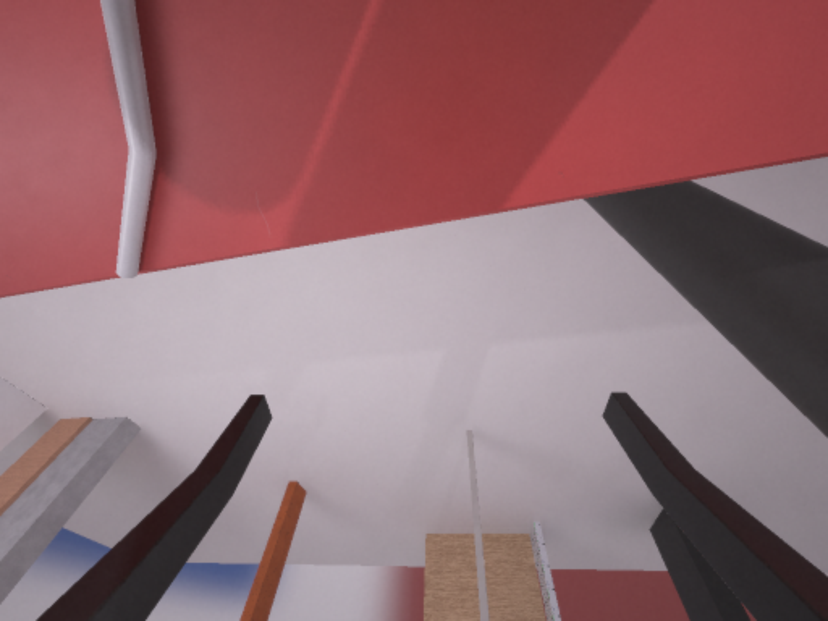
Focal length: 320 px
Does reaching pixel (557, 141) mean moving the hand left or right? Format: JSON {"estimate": "right"}
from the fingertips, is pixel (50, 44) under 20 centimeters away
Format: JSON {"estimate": true}
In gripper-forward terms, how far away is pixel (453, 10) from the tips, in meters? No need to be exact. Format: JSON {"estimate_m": 0.02}
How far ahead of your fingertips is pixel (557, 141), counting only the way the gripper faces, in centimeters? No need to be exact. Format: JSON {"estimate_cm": 2}
